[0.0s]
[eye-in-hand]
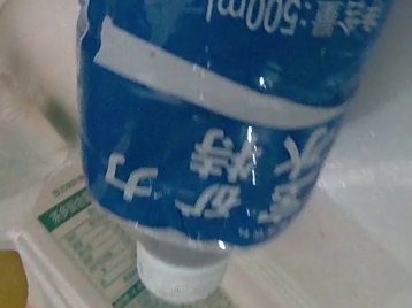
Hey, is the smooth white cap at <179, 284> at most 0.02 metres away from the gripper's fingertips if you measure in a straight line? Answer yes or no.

no

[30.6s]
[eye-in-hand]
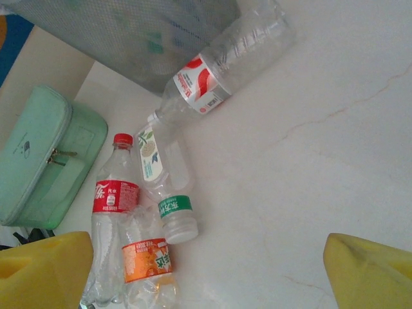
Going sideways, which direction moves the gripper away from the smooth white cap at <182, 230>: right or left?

right

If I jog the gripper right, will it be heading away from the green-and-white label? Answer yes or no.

yes

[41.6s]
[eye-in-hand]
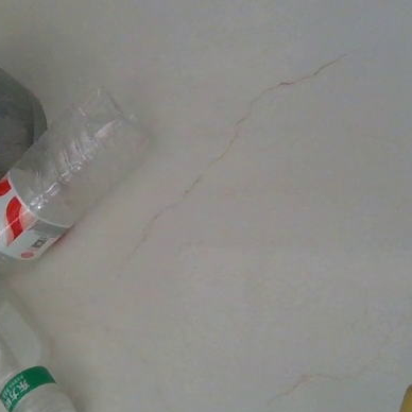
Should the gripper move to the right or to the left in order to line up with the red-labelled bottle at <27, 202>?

left

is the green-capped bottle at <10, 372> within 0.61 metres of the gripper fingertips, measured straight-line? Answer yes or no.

yes

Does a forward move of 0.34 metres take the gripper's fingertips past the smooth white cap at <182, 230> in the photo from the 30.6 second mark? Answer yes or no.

yes

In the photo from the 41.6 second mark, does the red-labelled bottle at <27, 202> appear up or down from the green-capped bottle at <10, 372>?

up

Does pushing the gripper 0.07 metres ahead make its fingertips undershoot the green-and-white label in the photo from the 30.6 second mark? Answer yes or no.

yes

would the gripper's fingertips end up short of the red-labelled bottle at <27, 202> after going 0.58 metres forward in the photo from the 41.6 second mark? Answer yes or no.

no

